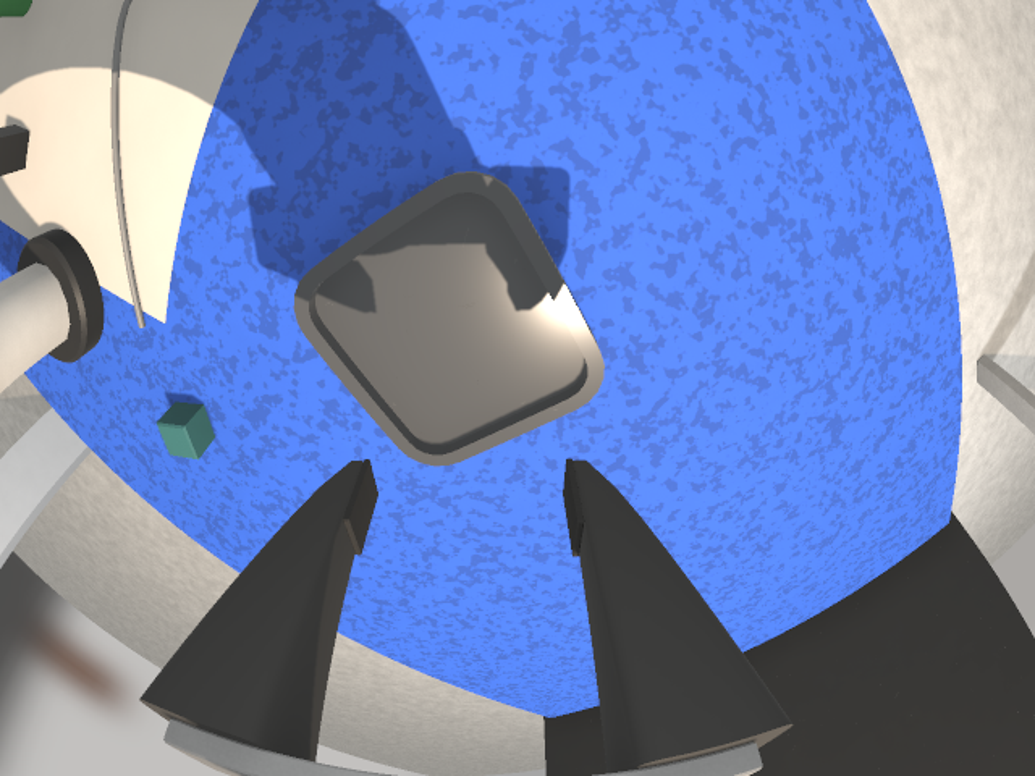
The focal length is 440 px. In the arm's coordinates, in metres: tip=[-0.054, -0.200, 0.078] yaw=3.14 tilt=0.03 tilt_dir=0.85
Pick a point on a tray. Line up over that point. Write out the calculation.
Tray: pixel (452, 322)
Spot straight below the gripper: (483, 349)
Offset right in the picture: about -0.015 m
Offset up in the picture: about 0.014 m
Picture right, in the arm's axes = (cos(yaw), sin(yaw)) = (cos(3.14), sin(3.14)) = (-1.000, 0.002)
Picture up, in the arm's axes = (-sin(yaw), cos(yaw)) = (-0.002, -1.000)
Move = offset right * picture right + offset up * picture up = -0.015 * (-1.000, 0.002) + 0.014 * (-0.002, -1.000) = (0.015, -0.014) m
New position = tip + move = (-0.054, -0.200) + (0.015, -0.014) = (-0.039, -0.214) m
Distance to move = sqrt(0.015^2 + (-0.014)^2) = 0.021 m
Lined up before the move (within 0.02 m)? 0.021 >= 0.02, so no
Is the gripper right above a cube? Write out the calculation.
Cube: pixel (186, 430)
Spot straight below the gripper: (483, 349)
Offset right in the picture: about -0.178 m
Offset up in the picture: about -0.037 m
Picture right, in the arm's axes = (cos(yaw), sin(yaw)) = (cos(3.14), sin(3.14)) = (-1.000, 0.002)
Picture up, in the arm's axes = (-sin(yaw), cos(yaw)) = (-0.002, -1.000)
Move = offset right * picture right + offset up * picture up = -0.178 * (-1.000, 0.002) + (-0.037) * (-0.002, -1.000) = (0.178, 0.037) m
New position = tip + move = (-0.054, -0.200) + (0.178, 0.037) = (0.124, -0.163) m
Distance to move = sqrt(0.178^2 + 0.037^2) = 0.182 m
Lined up (within 0.02 m)? 0.182 >= 0.02, so no
